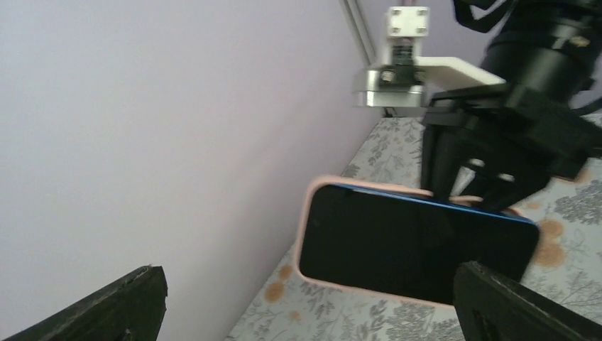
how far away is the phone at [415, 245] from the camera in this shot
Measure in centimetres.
Roughly 19.9 centimetres.

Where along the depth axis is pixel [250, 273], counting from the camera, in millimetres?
Roughly 557 millimetres.

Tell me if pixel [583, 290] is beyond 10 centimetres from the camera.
Yes.

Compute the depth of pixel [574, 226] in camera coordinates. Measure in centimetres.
Roughly 39.9 centimetres.

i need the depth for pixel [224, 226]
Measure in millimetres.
Roughly 508 millimetres.

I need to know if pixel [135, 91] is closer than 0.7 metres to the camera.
Yes.

